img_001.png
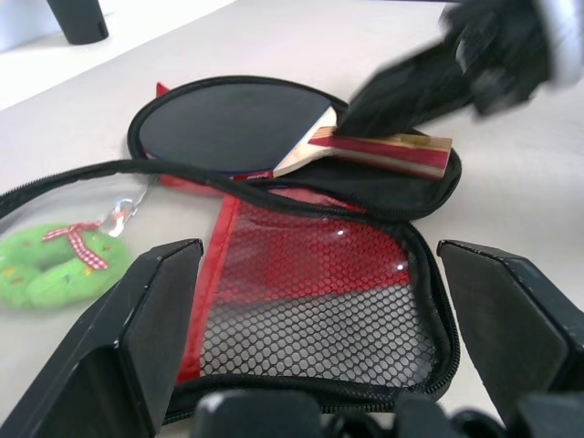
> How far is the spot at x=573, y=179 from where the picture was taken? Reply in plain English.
The spot at x=573, y=179 sits about 0.243 metres away.
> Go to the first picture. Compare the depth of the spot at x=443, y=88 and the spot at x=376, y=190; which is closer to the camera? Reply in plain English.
I'd say the spot at x=443, y=88.
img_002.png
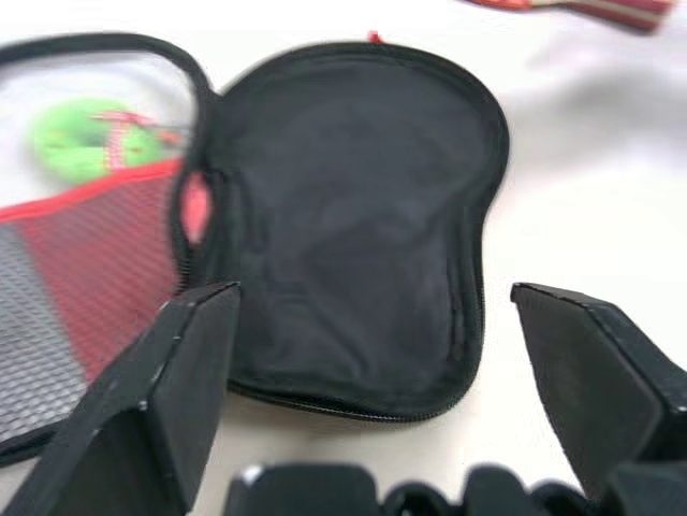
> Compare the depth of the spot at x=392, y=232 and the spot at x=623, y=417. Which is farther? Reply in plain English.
The spot at x=392, y=232 lies farther out.
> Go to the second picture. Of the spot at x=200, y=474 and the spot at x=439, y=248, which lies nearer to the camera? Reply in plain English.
The spot at x=200, y=474 is closer to the camera.
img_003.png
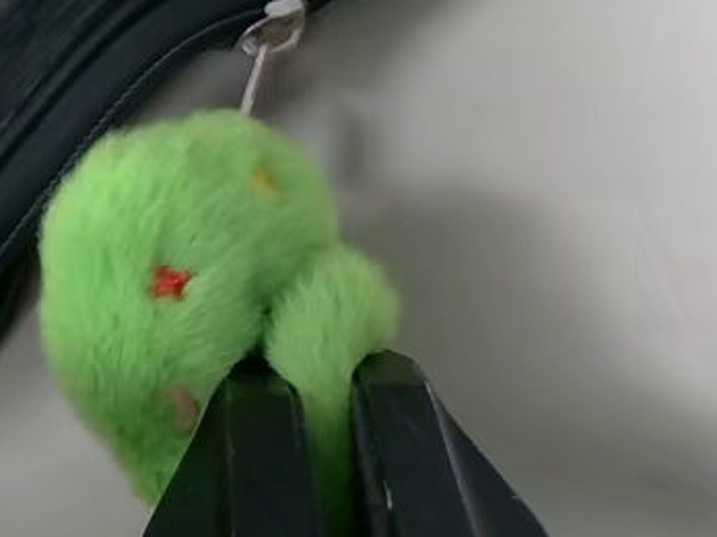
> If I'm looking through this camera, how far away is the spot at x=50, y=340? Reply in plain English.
0.089 metres.
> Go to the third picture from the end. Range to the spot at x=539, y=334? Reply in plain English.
0.064 metres from the camera.
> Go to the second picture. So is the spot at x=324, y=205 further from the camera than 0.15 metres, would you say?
yes
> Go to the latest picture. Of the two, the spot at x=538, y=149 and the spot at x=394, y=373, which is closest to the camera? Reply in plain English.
Going with the spot at x=394, y=373.
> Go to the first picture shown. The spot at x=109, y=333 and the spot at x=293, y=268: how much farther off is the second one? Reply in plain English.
Approximately 0.124 metres.
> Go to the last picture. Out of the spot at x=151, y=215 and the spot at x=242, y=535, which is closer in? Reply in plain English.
That's the spot at x=242, y=535.
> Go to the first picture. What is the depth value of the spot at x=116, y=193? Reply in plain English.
0.229 metres from the camera.
